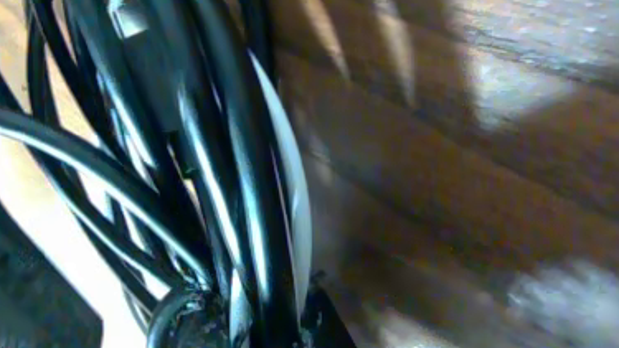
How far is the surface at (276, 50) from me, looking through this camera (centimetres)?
9.4

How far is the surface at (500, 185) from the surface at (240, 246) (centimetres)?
3.6

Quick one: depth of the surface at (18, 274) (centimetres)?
9.0

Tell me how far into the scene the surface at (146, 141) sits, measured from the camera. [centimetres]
8.0

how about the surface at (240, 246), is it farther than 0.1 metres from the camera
No

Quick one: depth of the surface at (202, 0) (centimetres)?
7.3

